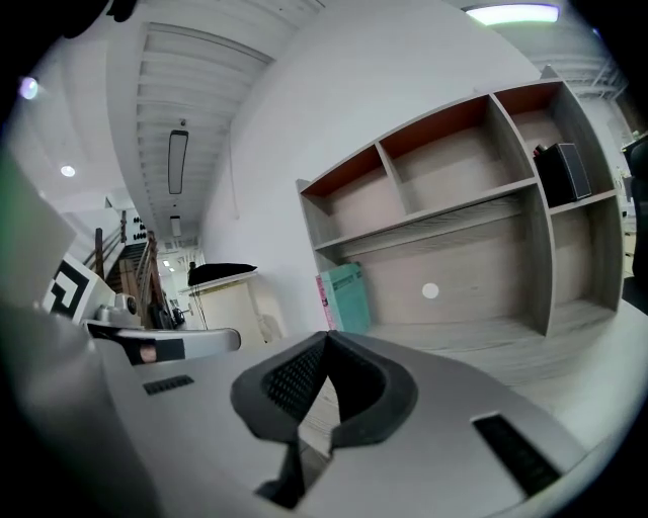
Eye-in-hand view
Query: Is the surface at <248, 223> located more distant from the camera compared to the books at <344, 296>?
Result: Yes.
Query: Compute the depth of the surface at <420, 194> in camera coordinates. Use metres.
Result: 0.390
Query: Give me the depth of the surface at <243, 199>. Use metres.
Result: 1.153
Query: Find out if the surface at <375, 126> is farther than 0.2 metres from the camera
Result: Yes.
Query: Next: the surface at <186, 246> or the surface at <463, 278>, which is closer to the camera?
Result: surface at <463, 278>
